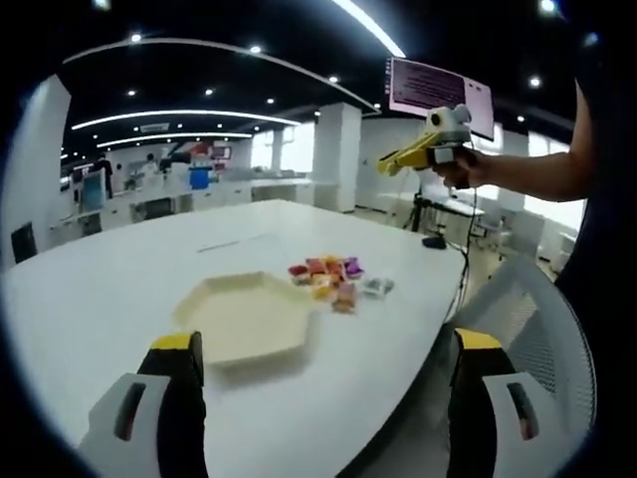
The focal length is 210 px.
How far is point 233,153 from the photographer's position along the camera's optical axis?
5.19m

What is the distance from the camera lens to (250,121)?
5265 millimetres

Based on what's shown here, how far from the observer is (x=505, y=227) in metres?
2.93

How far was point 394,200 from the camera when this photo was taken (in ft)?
7.53

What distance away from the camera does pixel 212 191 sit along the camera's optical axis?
7.151ft

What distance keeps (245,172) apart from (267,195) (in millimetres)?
1557

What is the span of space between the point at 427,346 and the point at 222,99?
5.41 metres

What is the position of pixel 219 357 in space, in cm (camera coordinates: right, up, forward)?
(-13.2, -14.2, 21.0)

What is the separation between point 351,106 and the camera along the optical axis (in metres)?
4.11

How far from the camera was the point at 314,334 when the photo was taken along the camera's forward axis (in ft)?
0.93

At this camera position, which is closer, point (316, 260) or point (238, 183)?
point (316, 260)

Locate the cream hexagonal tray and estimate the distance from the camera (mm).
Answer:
(244, 318), 293 mm

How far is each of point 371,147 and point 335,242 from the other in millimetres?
4960

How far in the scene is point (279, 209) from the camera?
1.12 meters

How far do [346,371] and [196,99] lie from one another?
540.4 cm

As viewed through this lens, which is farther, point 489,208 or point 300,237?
point 489,208

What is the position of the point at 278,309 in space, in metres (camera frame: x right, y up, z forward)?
(-0.078, -0.108, 0.326)

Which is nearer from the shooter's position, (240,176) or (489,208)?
(489,208)

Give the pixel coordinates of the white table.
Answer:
(119, 289)
